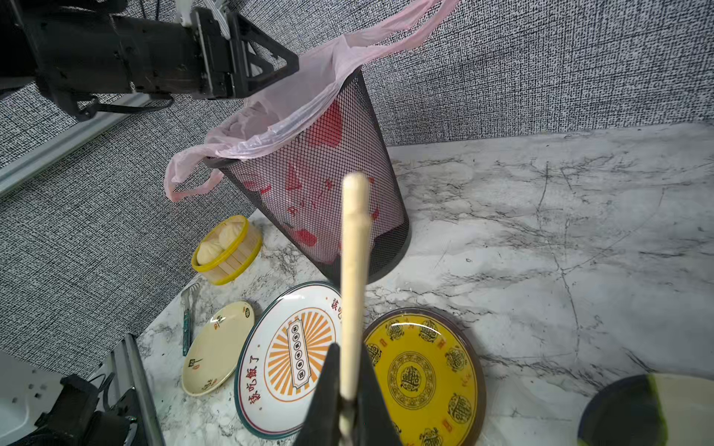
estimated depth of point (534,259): 0.315 meters
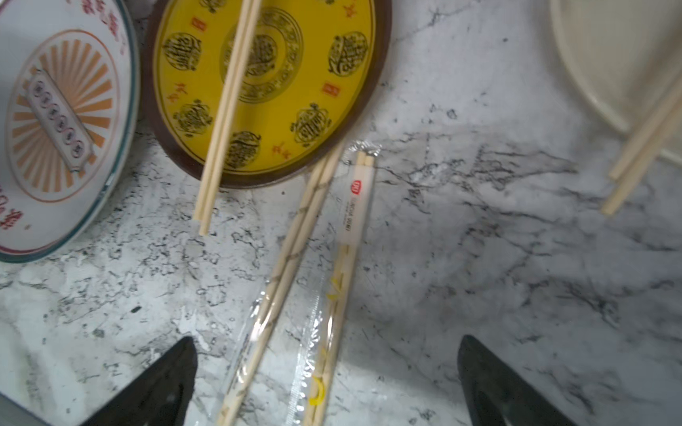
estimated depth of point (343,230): 0.137 meters
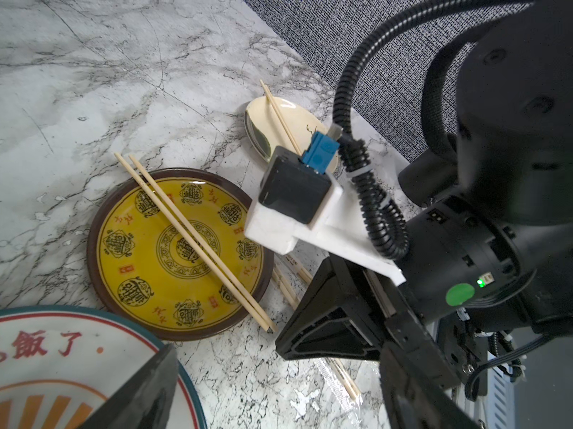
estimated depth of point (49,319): 0.131 meters
